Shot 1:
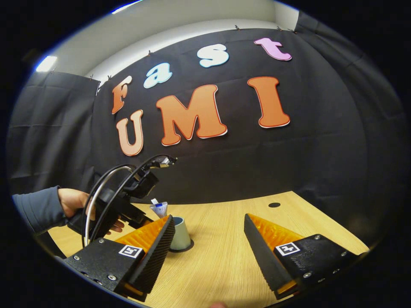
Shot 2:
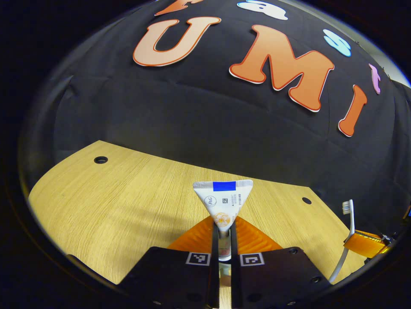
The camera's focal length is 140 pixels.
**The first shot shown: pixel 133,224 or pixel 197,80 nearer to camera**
pixel 133,224

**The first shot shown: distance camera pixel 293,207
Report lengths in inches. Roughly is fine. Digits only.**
16

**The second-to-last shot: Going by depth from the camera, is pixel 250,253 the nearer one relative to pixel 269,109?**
Yep.

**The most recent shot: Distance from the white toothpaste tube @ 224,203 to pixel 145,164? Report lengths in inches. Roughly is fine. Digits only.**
17

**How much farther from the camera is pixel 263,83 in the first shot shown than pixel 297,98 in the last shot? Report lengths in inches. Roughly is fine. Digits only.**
6

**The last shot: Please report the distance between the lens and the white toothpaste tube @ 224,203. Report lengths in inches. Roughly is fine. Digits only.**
4

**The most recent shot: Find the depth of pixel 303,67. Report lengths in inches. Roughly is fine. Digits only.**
12

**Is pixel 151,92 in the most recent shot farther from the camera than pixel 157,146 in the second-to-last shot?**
Nope.

